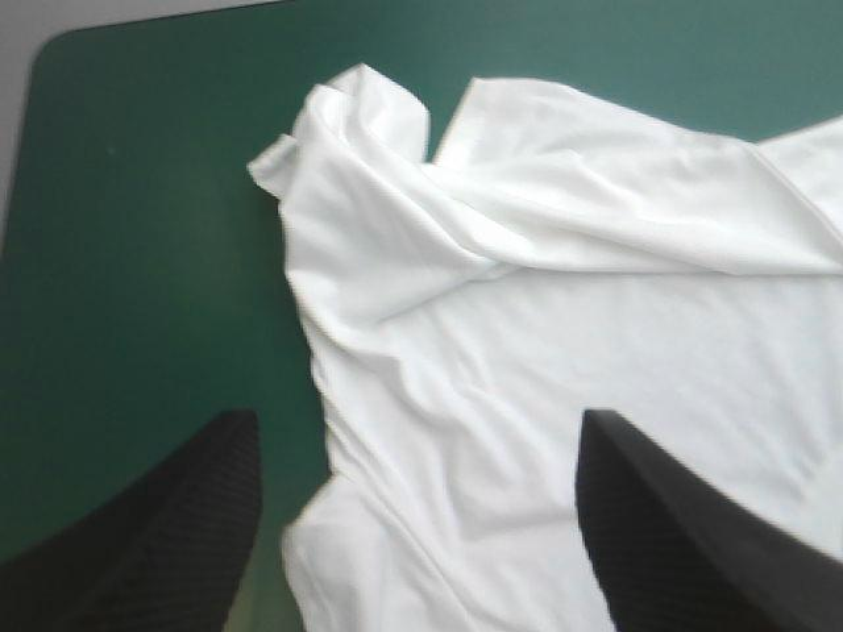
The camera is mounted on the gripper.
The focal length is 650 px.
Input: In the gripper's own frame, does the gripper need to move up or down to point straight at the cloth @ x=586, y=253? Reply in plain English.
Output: In the tool frame, pointing straight at the cloth @ x=586, y=253 requires the gripper to move down.
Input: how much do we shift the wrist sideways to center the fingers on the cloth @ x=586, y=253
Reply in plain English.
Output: Seen from the wrist camera, the cloth @ x=586, y=253 is offset from the fingertips by 11.1 cm right.
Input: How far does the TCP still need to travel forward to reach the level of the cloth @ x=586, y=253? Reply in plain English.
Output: The cloth @ x=586, y=253 lies ahead of the gripper tips, along the gripper axis, by 29.9 cm.
